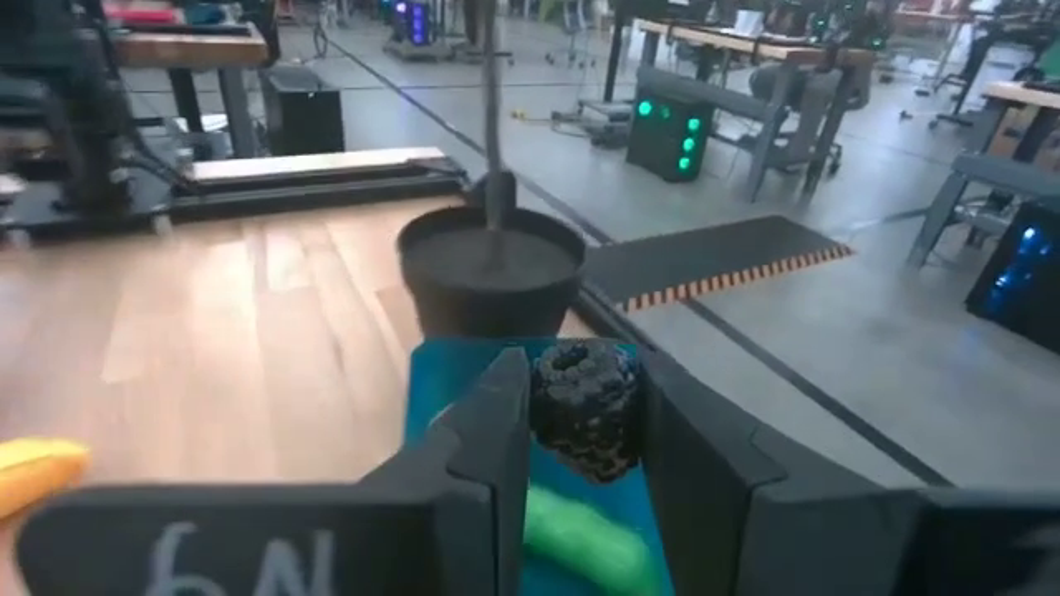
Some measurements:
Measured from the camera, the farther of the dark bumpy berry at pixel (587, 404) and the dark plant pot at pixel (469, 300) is the dark plant pot.
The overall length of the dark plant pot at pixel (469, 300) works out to 4 in.
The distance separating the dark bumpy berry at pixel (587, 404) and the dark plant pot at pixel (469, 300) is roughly 8 in.
